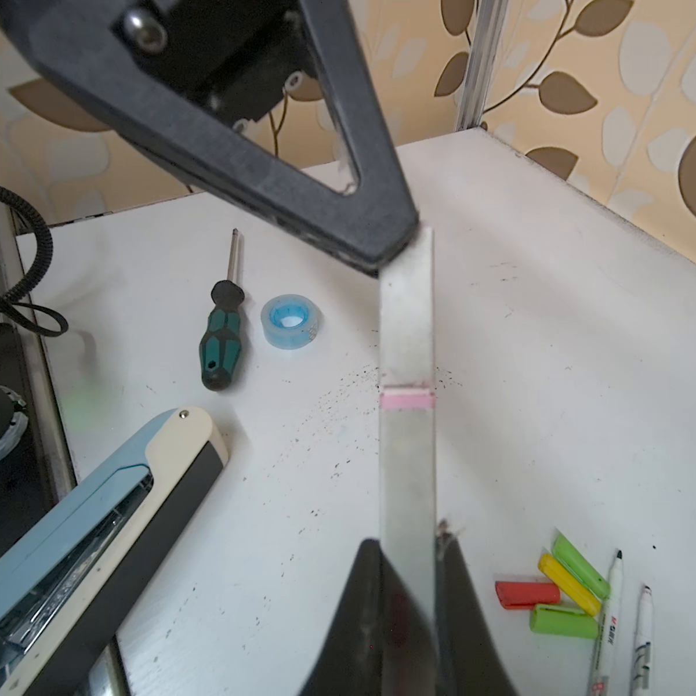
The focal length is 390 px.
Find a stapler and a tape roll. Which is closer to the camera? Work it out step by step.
Stapler: at (38, 617), depth ≈ 19.9 cm
Tape roll: at (289, 312), depth ≈ 38.4 cm
Comparison: 19.9 < 38.4
Answer: stapler
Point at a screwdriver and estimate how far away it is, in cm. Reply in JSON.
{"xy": [220, 346], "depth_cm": 31.7}
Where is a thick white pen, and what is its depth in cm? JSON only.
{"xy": [610, 610], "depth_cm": 25.7}
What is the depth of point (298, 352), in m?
0.362
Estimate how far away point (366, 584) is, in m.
0.075
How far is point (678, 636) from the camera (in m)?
0.258
